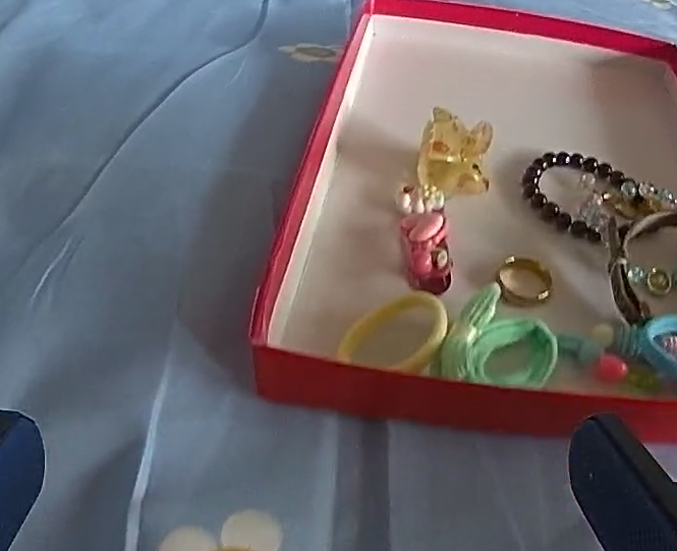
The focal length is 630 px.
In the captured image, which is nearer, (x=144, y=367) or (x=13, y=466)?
(x=13, y=466)

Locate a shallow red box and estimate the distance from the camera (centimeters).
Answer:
[294, 220], 22.9 centimeters

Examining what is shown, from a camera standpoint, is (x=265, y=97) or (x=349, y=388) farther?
(x=265, y=97)

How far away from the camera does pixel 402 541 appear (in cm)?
16.8

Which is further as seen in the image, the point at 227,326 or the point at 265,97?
the point at 265,97

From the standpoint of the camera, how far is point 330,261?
0.245 m

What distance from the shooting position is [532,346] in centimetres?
21.2

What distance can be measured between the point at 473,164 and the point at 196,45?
0.227 m

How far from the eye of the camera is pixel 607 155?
0.306 m

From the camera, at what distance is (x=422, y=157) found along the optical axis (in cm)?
26.8

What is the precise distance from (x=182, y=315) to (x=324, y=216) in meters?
0.077

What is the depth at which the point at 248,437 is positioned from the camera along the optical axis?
190 millimetres

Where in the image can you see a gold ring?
(525, 278)

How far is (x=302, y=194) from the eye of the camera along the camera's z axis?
0.783 feet

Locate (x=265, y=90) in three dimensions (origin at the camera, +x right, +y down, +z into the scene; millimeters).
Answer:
(-39, -98, 322)

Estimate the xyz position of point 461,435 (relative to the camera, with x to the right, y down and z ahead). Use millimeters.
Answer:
(39, 51, 193)

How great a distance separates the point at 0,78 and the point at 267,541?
35.0 centimetres

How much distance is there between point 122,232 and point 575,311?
181 mm

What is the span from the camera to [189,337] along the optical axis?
0.213 metres

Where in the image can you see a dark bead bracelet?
(551, 178)
